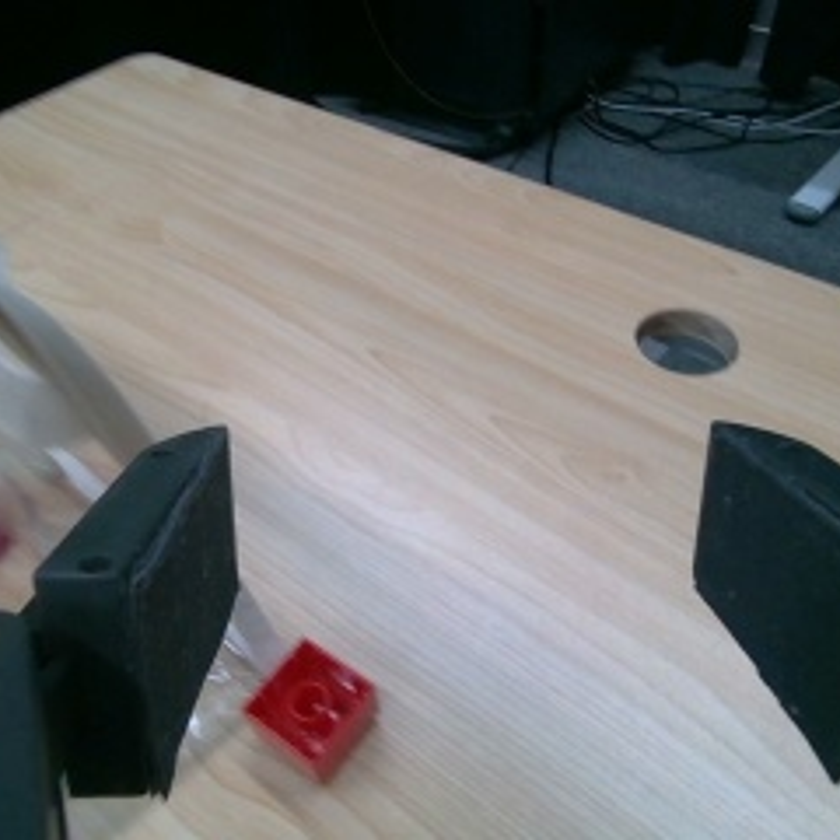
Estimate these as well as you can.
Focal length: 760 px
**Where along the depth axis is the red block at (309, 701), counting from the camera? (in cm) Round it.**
25 centimetres

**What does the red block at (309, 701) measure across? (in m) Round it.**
0.04 metres

